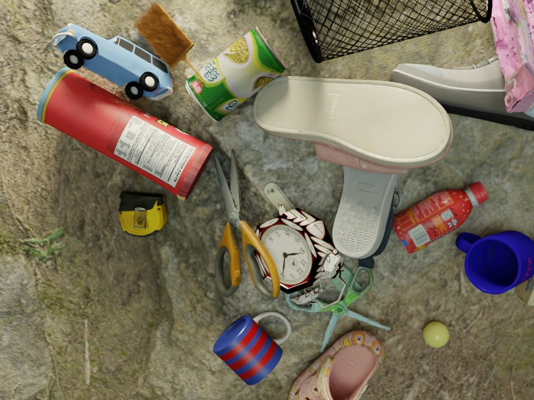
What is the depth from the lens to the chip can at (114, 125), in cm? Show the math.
Opposite edges: (43, 91), (200, 176)
Physical size across the line of sight ≈ 23.8 cm
Apparent size = √((200 − 43)² + (176 − 91)²) = 179 px
Focal length ≈ 610 px
Depth = focal length × physical size / apparent size = 610 × 23.8 / 179 = 81.1 cm
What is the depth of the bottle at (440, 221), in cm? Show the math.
Opposite edges: (398, 237), (484, 188)
Physical size across the line of sight ≈ 14.1 cm
Apparent size = √((484 − 398)² + (237 − 188)²) = 99 px
Depth = focal length × physical size / apparent size = 610 × 14.1 / 99 = 86.9 cm
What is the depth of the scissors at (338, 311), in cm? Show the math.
Opposite edges: (286, 301), (373, 273)
Physical size across the line of sight ≈ 13.9 cm
Apparent size = √((373 − 286)² + (301 − 273)²) = 91 px
Depth = focal length × physical size / apparent size = 610 × 13.9 / 91 = 93.2 cm
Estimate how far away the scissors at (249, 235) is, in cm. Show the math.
Opposite edges: (232, 150), (233, 292)
Physical size across the line of sight ≈ 20.1 cm
Apparent size = √((233 − 232)² + (292 − 150)²) = 142 px
Depth = focal length × physical size / apparent size = 610 × 20.1 / 142 = 86.3 cm
